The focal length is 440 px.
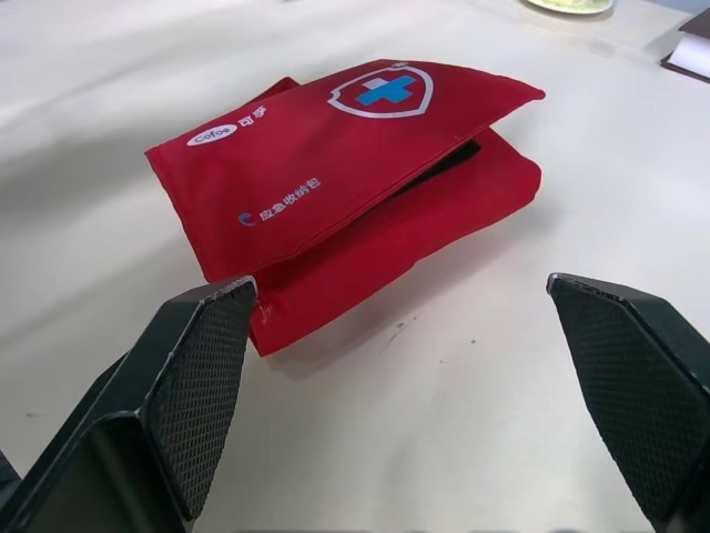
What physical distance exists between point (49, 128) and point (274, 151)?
0.21 metres

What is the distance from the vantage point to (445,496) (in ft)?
0.56

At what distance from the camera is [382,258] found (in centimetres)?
21.1

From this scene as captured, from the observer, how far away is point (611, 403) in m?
0.08

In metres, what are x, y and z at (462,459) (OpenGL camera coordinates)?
(0.045, -0.081, -0.182)

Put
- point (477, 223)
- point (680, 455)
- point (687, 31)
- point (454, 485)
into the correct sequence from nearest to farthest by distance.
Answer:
point (680, 455), point (454, 485), point (477, 223), point (687, 31)

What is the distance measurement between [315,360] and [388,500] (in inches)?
2.71

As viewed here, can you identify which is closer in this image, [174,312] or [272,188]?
[174,312]

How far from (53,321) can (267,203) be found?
12.5cm

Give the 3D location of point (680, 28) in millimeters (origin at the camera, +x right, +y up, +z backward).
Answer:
(326, 239, -433)

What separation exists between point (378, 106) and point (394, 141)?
3.4 cm

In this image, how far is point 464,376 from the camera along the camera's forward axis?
0.678 ft

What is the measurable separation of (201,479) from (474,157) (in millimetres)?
225

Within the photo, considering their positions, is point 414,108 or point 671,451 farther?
point 414,108

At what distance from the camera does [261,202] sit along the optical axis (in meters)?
0.21

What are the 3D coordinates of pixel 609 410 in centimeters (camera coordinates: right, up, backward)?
(4.6, -2.6, -7.9)

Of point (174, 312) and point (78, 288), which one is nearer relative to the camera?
point (174, 312)

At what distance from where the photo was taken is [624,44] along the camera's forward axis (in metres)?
0.47

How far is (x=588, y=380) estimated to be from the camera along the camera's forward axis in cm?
8.7

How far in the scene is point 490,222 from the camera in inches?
9.73

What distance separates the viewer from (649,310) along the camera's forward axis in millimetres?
72

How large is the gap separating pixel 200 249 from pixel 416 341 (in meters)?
0.11

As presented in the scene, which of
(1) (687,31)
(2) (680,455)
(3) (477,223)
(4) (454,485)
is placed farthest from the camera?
(1) (687,31)
